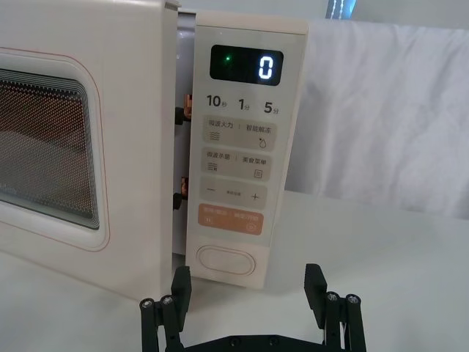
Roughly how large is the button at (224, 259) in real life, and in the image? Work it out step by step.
True span ≈ 5.6 cm
Edge pixels: (197, 254), (254, 266)
Span in pixels = sqrt((254 - 197)^2 + (266 - 254)^2) = 58 px
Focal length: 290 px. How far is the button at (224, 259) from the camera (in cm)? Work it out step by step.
Depth = focal length * true span / span in pixels = 290 * 5.6 / 58 = 28.0 cm
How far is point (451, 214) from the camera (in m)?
0.59
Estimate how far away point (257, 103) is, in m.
0.22
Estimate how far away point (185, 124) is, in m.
0.24
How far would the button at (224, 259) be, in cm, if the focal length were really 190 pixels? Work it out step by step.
Depth = focal length * true span / span in pixels = 190 * 5.6 / 58 = 18.3 cm
